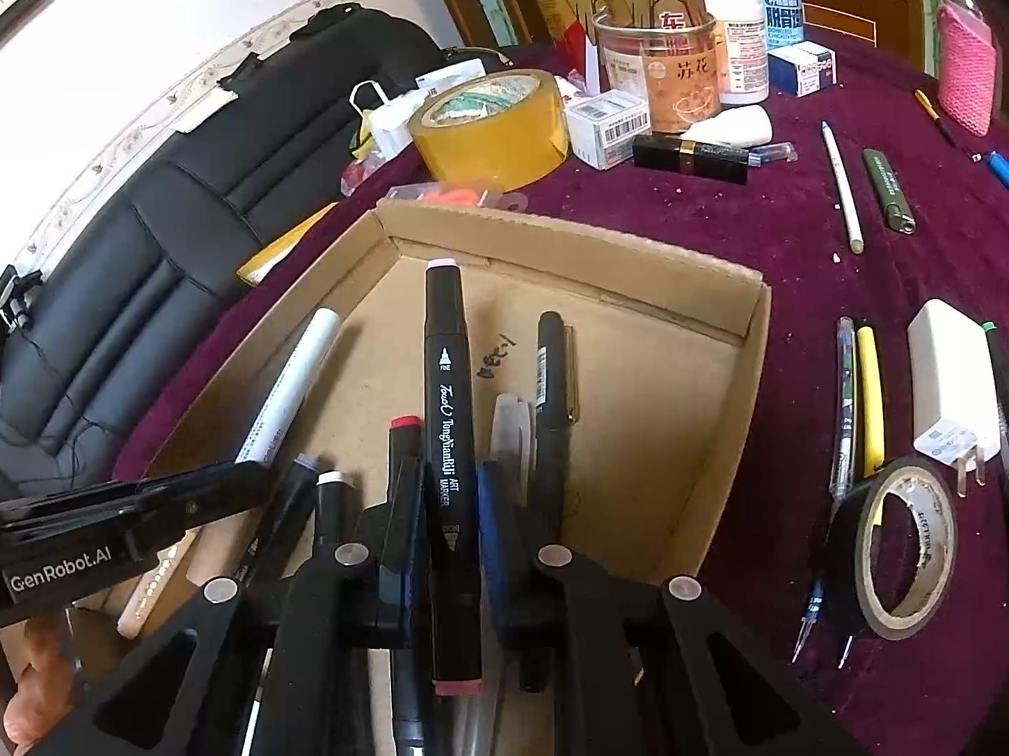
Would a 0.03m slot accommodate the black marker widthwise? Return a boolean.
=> True
